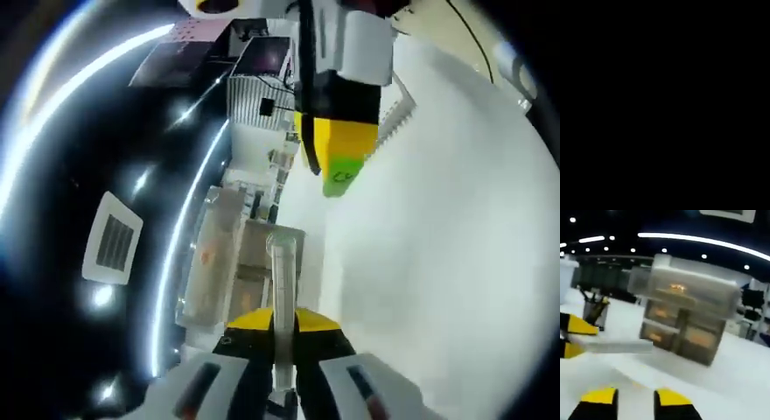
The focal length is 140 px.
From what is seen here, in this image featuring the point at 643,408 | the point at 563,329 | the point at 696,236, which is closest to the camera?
the point at 563,329

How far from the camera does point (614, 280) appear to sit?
16.758ft

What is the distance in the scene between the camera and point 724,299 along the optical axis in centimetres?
23.8

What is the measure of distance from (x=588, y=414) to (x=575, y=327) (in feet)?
0.365

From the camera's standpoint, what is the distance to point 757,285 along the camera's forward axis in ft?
13.990

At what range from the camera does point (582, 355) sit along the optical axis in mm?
261

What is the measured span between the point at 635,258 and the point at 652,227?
1809 millimetres

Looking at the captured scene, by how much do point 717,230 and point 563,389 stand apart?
3870mm

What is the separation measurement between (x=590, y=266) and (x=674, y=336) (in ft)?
19.919

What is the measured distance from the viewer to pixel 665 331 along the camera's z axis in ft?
1.292

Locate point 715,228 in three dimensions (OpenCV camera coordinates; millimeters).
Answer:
(1322, -2086, 2933)

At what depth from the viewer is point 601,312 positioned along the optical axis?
412 mm

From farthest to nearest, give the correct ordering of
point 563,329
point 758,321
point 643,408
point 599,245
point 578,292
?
1. point 599,245
2. point 758,321
3. point 578,292
4. point 643,408
5. point 563,329

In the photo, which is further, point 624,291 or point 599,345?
point 624,291

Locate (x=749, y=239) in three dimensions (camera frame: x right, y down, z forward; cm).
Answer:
(217.1, -183.9, 277.0)

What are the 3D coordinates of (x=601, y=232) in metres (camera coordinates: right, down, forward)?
(-2.053, -2.929, 4.040)

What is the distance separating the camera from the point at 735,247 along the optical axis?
3101 millimetres

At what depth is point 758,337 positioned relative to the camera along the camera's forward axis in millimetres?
4237

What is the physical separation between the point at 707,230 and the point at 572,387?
3.921 metres

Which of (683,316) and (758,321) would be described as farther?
(758,321)

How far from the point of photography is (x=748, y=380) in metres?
0.332

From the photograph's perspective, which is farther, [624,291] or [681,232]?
[624,291]

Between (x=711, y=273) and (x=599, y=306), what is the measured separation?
17.601 ft
